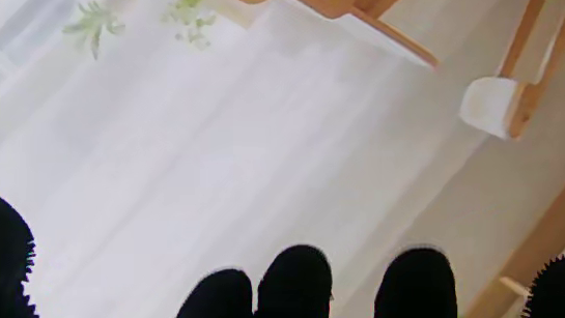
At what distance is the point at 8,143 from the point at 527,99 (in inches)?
18.21

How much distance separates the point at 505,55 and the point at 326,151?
16.0 centimetres

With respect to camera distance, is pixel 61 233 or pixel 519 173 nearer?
pixel 519 173

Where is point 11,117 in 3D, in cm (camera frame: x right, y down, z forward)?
(-26.9, -4.1, 55.0)

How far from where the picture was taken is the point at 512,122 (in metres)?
0.435

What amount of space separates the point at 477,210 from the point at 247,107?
20.2 centimetres

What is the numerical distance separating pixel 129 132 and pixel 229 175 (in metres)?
0.110

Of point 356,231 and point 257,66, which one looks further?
point 257,66

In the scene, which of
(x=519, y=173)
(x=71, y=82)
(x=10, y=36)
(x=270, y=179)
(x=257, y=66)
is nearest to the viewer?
(x=519, y=173)

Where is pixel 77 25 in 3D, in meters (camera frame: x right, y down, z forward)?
(-0.213, -0.138, 0.579)

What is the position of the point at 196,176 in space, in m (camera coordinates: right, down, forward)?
(-0.073, 0.015, 0.473)

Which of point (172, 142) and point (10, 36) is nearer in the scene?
point (172, 142)

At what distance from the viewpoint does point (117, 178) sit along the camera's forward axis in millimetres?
491

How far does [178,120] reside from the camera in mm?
499

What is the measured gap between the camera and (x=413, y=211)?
0.424 meters

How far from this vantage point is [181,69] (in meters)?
0.518

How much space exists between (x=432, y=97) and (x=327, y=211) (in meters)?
0.124

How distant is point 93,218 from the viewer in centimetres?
48.2

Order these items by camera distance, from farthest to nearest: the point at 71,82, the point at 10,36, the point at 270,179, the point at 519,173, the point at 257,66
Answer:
the point at 10,36, the point at 71,82, the point at 257,66, the point at 270,179, the point at 519,173

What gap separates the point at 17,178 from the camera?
0.518 m

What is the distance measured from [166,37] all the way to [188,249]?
0.690 feet

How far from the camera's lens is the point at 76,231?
1.576 feet

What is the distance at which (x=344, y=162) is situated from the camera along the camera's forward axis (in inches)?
17.70
